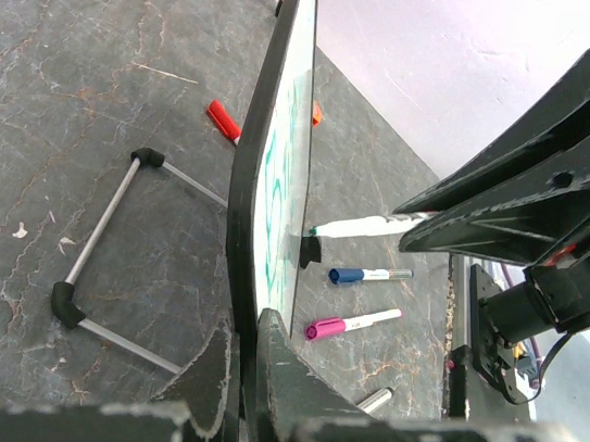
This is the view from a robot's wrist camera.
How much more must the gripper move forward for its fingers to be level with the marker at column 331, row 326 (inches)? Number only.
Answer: 4.7
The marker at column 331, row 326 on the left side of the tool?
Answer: No.
